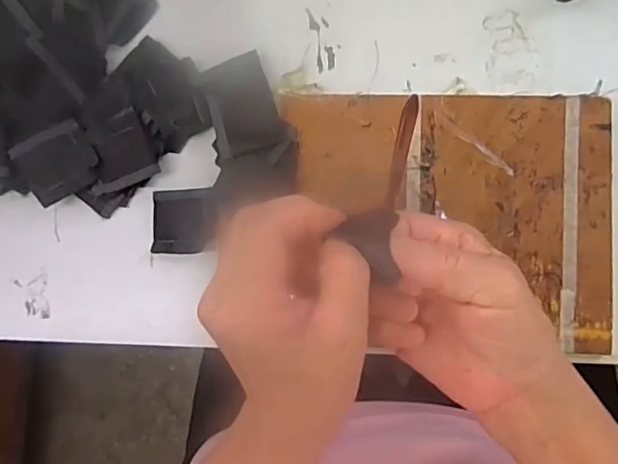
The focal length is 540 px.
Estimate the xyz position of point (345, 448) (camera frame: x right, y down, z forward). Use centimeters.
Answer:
(2.6, 15.6, 39.0)

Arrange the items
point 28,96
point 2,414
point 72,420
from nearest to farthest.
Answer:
point 28,96, point 2,414, point 72,420

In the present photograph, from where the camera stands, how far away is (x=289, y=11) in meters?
0.41

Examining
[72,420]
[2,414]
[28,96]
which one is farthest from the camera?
[72,420]

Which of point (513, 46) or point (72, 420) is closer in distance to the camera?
point (513, 46)

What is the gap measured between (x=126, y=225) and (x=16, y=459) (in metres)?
0.91

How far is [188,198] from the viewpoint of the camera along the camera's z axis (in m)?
0.40

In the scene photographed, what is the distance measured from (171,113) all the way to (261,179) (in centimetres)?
8.3

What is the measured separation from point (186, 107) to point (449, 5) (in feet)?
0.69

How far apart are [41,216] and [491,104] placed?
0.34 m

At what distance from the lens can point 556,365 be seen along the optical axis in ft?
0.81

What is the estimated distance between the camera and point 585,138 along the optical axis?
1.237 ft

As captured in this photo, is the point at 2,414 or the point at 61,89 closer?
the point at 61,89

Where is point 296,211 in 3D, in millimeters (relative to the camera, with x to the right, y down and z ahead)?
(-5, -8, 221)

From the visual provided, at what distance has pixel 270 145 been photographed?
38.7 centimetres

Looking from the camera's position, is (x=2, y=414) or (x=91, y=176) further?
(x=2, y=414)

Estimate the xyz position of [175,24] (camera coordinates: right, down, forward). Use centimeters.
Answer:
(-10.3, -16.0, 41.6)

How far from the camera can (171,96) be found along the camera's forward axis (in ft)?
1.30

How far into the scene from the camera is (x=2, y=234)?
1.369 feet

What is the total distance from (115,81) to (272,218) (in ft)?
0.82

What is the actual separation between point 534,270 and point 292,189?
178 mm

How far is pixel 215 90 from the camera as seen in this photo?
394 millimetres

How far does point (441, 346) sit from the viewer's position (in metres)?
0.27
